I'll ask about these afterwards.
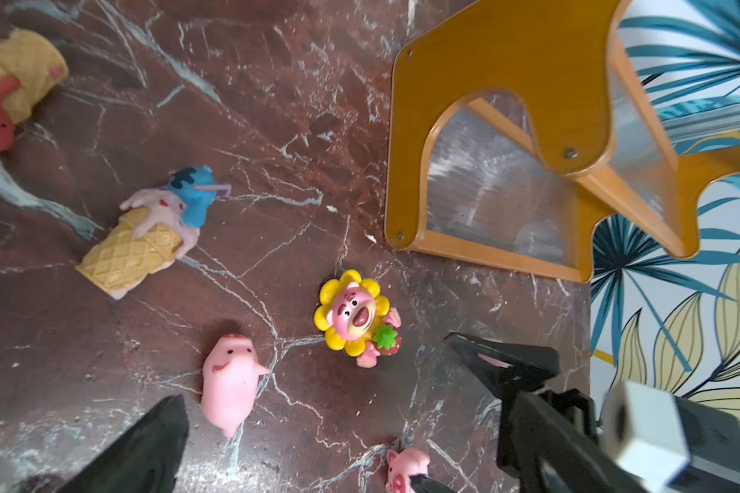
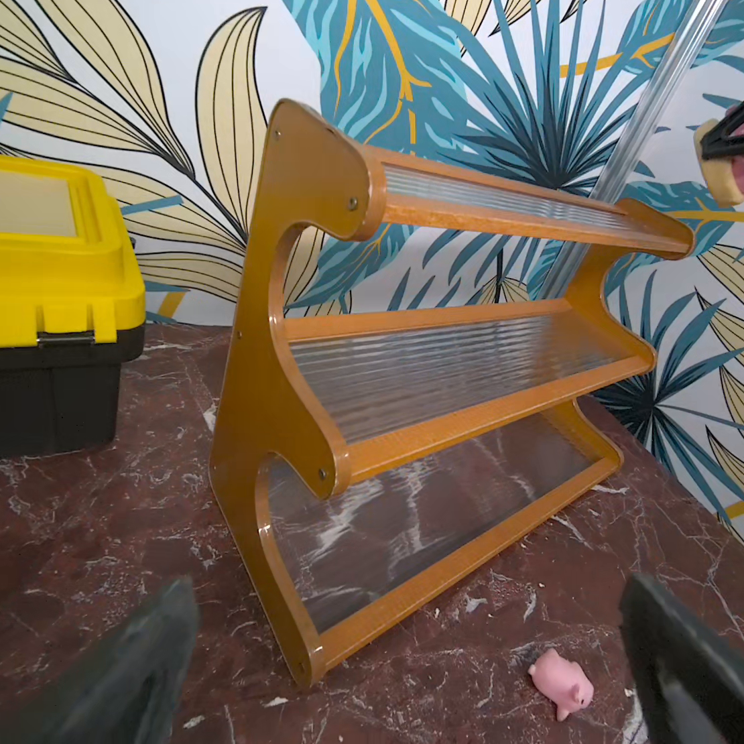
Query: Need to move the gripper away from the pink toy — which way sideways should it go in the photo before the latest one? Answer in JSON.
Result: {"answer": "right"}
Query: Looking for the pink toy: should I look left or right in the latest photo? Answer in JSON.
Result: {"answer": "right"}
